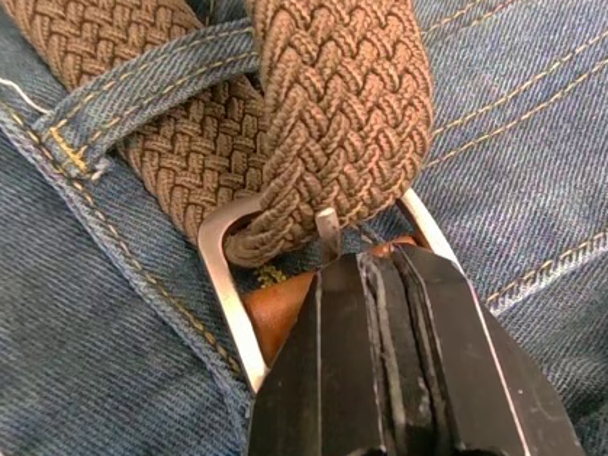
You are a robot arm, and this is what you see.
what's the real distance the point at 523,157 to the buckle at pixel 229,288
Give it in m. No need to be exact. About 0.06 m.
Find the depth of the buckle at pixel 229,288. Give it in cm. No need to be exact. Looks like 9 cm.
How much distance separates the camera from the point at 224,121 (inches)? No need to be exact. I'd say 4 in.
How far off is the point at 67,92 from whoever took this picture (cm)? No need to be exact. I'd estimate 12 cm.
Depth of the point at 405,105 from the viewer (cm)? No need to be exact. The camera is 9 cm from the point at 405,105.
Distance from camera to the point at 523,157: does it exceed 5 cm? Yes
